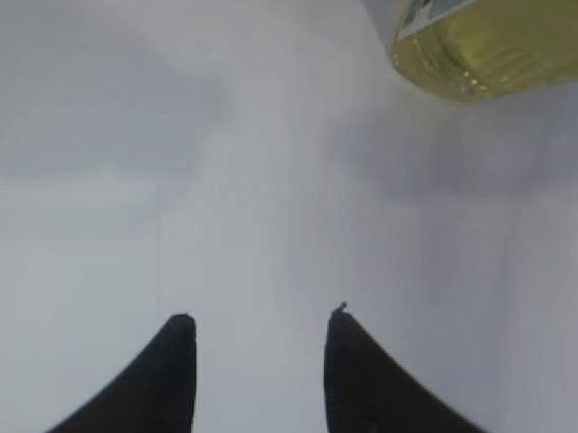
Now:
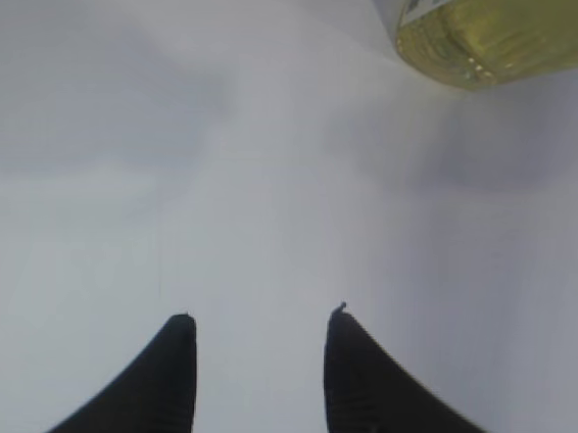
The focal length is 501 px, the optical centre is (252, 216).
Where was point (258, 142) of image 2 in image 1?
[257, 154]
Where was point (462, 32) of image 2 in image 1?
[457, 47]
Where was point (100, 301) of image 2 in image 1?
[98, 313]
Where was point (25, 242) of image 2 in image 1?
[23, 254]
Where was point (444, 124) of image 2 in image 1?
[440, 136]
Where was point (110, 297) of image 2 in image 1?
[109, 309]
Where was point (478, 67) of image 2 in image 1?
[473, 81]
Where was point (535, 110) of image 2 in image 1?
[530, 123]
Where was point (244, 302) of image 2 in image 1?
[242, 314]
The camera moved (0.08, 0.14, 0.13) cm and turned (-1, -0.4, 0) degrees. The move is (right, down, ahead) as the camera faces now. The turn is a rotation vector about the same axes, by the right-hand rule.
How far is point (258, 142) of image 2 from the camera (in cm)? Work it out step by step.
Same point in image 1: (257, 154)
Lens distortion: small
Corrected for the turn = (257, 154) rotated by (1, 0.4, 0) degrees = (261, 145)
Disparity in x = 261 - 258 = 3 px, too small to triangulate
Estimated depth: about 26.1 cm
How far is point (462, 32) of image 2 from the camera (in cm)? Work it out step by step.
Same point in image 1: (457, 47)
Lens distortion: small
Corrected for the turn = (457, 47) rotated by (1, 0.4, 0) degrees = (462, 37)
Disparity in y = 37 - 32 = 5 px, too small to triangulate
Estimated depth: about 21.2 cm
